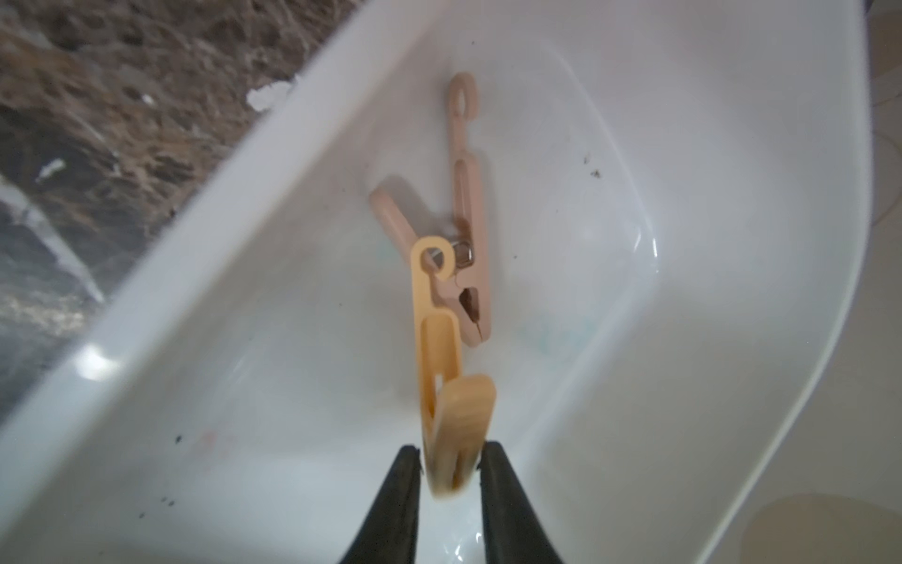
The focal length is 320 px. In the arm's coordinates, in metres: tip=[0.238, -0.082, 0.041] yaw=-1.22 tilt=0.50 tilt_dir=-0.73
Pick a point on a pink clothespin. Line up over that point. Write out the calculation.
Pink clothespin: at (462, 292)
Spot straight below the gripper: (451, 459)
Error right in the image ≈ 0.013 m
Error up in the image ≈ 0.042 m
Image right, in the arm's axes = (cos(yaw), sin(yaw)) = (cos(-1.22), sin(-1.22)) = (0.344, -0.939)
Image up, in the arm's axes = (-sin(yaw), cos(yaw)) = (0.939, 0.344)
Move = error right × image right + error up × image up = 0.013 × (0.344, -0.939) + 0.042 × (0.939, 0.344) = (0.044, 0.002) m
Target = tip + move = (0.238, -0.082) + (0.044, 0.002) = (0.282, -0.080) m
Distance to move = √(0.044² + 0.002²) = 0.044 m
Lined up before the move (within 0.02 m)? 0.044 ≥ 0.02, so no
